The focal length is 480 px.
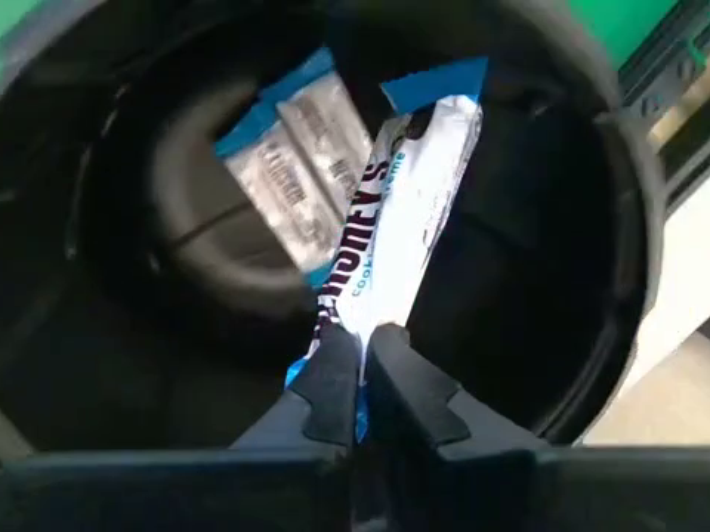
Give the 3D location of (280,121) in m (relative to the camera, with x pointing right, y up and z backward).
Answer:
(-0.033, 0.063, -0.206)

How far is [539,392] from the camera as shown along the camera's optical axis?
161 mm

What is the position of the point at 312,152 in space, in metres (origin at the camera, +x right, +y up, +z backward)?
(-0.019, 0.051, -0.214)

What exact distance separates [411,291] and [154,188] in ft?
0.47

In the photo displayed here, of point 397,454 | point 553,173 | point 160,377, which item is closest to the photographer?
point 397,454

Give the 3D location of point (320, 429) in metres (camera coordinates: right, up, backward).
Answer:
(-0.005, -0.021, -0.061)

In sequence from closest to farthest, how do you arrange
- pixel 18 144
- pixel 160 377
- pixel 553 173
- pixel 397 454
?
1. pixel 397 454
2. pixel 18 144
3. pixel 553 173
4. pixel 160 377

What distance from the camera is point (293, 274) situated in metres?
0.24

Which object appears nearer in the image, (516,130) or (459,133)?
(459,133)

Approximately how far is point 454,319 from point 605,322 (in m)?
0.06

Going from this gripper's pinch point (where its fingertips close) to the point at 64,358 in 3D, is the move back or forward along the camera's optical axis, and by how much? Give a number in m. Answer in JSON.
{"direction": "forward", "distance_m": 0.031}

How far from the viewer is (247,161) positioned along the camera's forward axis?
21.0 centimetres

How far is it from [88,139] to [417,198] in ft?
0.38

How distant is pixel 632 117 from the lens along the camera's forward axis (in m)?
0.10

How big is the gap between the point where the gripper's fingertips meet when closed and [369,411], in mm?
21

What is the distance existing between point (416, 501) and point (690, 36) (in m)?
0.25

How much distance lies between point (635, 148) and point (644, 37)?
0.559 feet

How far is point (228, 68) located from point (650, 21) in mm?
195

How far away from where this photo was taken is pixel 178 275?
0.22 meters

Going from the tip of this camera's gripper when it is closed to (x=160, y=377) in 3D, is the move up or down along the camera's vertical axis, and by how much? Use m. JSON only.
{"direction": "down", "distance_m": 0.026}

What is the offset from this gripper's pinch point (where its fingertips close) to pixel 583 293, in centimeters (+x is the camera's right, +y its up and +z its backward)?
(6.5, 1.0, -3.6)

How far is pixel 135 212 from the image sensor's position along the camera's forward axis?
19.8cm

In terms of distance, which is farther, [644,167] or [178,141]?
[178,141]

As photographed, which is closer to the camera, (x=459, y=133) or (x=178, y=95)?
(x=459, y=133)

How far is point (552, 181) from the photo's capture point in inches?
5.76

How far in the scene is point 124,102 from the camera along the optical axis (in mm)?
167

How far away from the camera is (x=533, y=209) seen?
0.16 meters
